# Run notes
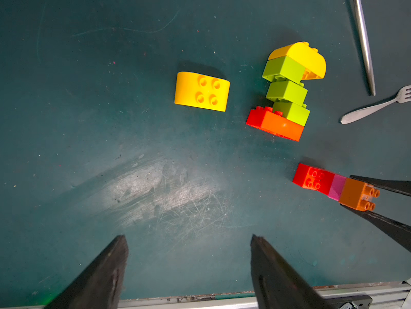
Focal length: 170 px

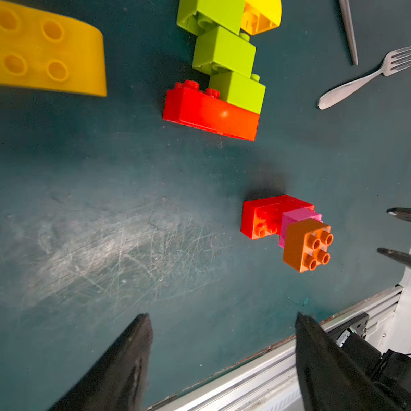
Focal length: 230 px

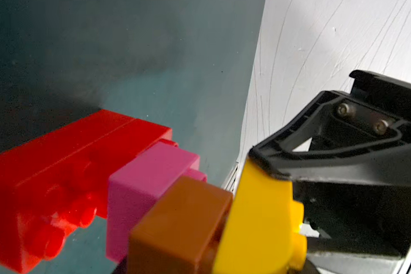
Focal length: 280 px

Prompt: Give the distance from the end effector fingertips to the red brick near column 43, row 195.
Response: around 2.4 inches

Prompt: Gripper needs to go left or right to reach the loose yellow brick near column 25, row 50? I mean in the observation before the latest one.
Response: left

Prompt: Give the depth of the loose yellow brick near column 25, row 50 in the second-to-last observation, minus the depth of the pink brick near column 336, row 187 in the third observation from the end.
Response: -5.4 inches

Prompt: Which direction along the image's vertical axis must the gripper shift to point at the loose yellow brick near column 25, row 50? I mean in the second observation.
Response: up

